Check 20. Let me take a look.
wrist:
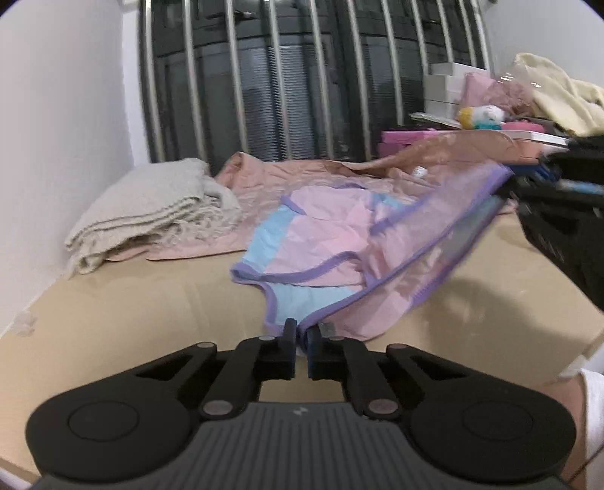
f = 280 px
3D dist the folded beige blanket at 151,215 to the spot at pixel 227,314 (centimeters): 27
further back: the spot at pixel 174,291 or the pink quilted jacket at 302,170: pink quilted jacket at 302,170
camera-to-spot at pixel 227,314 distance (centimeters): 24
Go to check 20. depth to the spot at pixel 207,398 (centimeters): 6
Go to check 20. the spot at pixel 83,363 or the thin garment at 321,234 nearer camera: spot at pixel 83,363
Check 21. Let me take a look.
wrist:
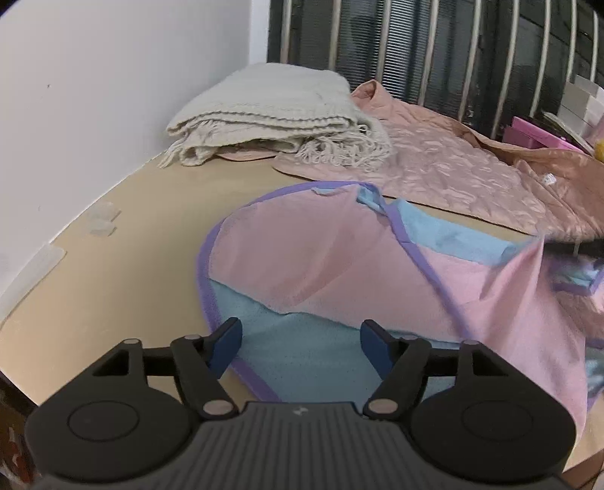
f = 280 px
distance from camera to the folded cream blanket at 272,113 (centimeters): 36
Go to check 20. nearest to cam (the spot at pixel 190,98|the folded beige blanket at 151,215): folded beige blanket at 151,215
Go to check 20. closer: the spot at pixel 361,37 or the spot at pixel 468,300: spot at pixel 468,300
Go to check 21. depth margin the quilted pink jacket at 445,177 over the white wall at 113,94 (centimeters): 11
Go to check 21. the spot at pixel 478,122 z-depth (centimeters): 72
